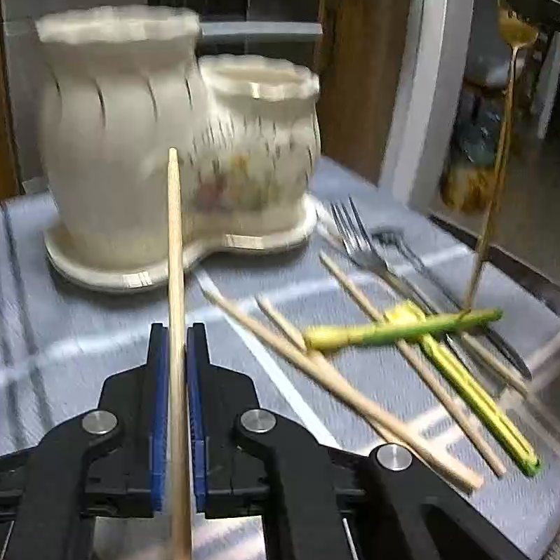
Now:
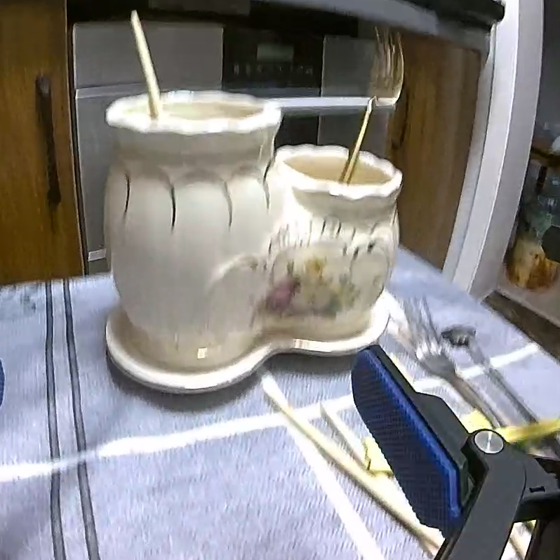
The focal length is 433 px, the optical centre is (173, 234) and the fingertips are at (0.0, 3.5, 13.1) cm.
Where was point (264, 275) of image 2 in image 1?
[192, 172]
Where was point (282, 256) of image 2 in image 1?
[208, 154]
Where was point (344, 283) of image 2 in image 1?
[268, 180]
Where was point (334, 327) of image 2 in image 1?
[262, 223]
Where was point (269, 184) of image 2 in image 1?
[192, 86]
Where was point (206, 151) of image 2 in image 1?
[131, 57]
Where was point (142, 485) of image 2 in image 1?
[93, 382]
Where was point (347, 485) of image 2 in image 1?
[289, 369]
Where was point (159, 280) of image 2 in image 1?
[93, 182]
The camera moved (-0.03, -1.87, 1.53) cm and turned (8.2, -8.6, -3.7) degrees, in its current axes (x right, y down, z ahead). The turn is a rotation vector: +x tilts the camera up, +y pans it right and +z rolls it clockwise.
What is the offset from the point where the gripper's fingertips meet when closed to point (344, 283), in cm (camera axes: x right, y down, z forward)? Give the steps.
Match in image 1: (268, 180)
Lens distortion: too large to triangulate
Depth ≈ 21.7 cm
Right of the camera ≈ 9.1 cm
Down from the camera ≈ 2.6 cm
Offset = (right, down, depth) - fingertips = (9.1, 2.6, 21.7) - (0.0, 3.5, 13.1) = (9.1, -0.9, 8.6) cm
Would the fingertips close on that exact spot? no
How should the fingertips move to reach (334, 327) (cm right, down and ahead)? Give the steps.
Match in image 1: (262, 223)
Lens distortion: too large to triangulate
Depth ≈ 23.7 cm
Right of the camera ≈ 9.4 cm
Down from the camera ≈ 5.4 cm
Offset = (right, down, depth) - fingertips = (9.4, 5.4, 23.7) - (0.0, 3.5, 13.1) = (9.4, 1.9, 10.6) cm
Would the fingertips close on that exact spot? no
